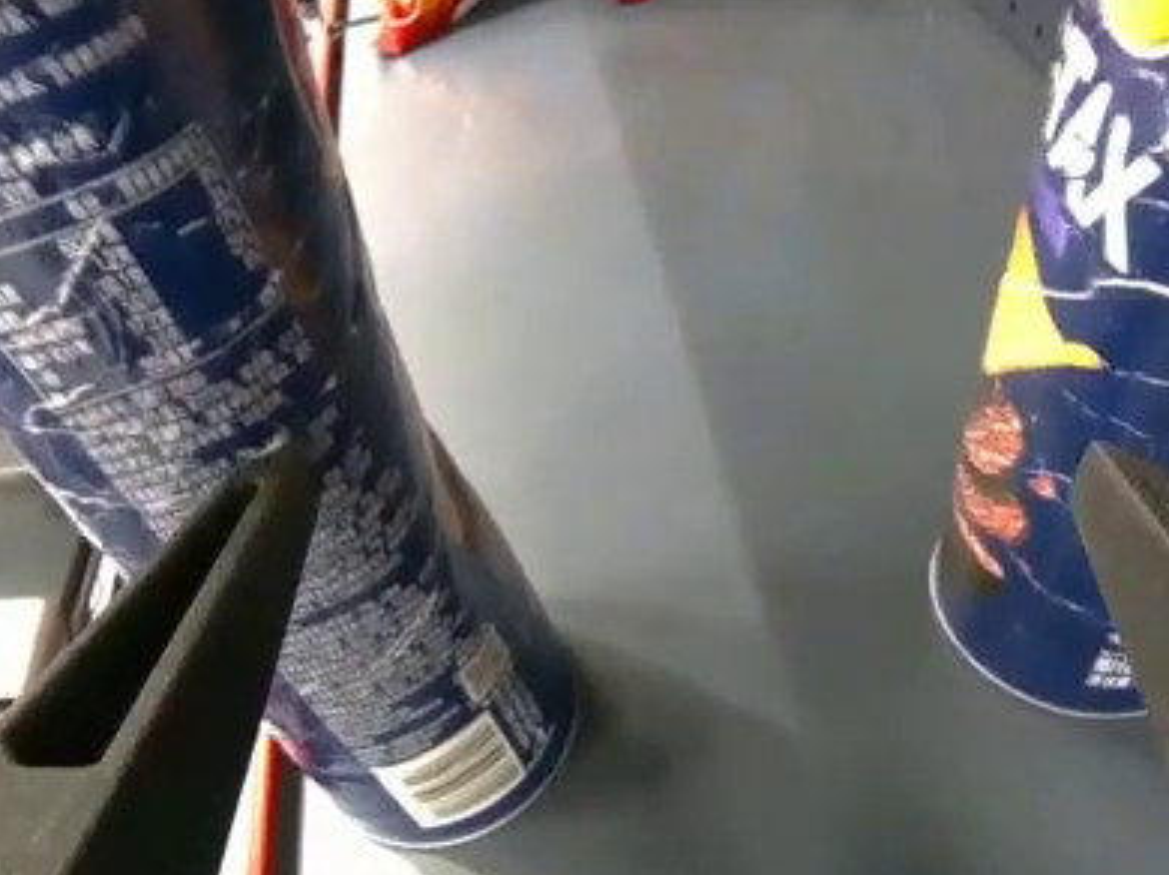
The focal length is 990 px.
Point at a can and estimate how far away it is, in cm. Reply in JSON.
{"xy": [40, 136], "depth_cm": 10.2}
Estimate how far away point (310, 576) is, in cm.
15.5
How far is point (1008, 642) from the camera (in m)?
0.219
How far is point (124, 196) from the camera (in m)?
0.110
